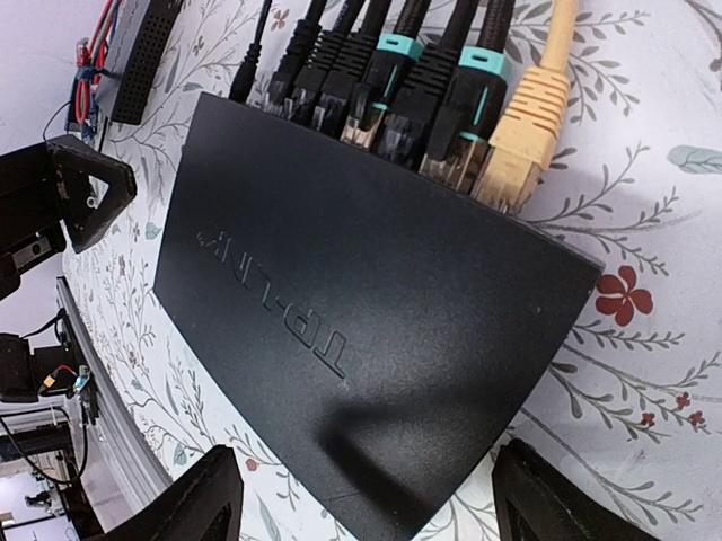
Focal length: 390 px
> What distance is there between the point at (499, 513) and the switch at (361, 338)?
2.5 inches.
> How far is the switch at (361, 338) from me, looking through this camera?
3.6 inches.
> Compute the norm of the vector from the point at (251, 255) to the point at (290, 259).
0.8 inches.
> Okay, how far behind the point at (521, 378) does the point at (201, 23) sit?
5.1 inches.
